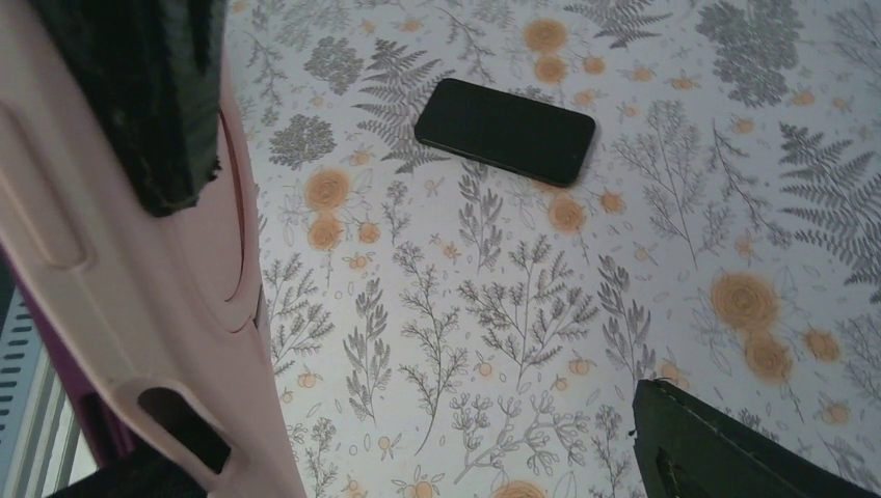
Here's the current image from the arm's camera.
Quick one: depth of the bare black phone? No need to be exact. Answer can't see it if you can't see it.
I'd estimate 38 cm.
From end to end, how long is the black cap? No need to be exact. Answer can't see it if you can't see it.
can't see it
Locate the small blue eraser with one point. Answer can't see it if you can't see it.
can't see it
